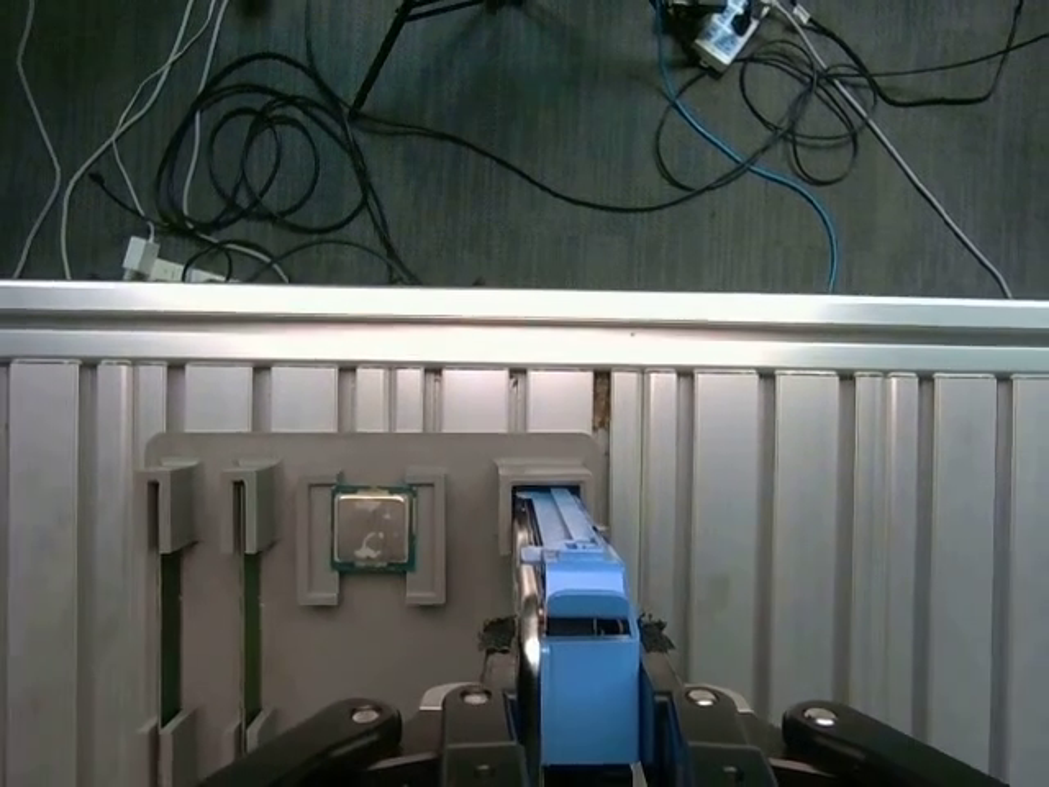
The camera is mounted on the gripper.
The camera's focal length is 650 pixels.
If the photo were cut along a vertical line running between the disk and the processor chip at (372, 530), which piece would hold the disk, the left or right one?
Right.
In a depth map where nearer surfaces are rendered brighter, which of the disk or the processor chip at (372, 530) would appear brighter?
The disk.
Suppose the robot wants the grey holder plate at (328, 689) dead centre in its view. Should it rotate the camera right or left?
Left.
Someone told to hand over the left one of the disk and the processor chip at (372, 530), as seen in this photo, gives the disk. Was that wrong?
Yes.
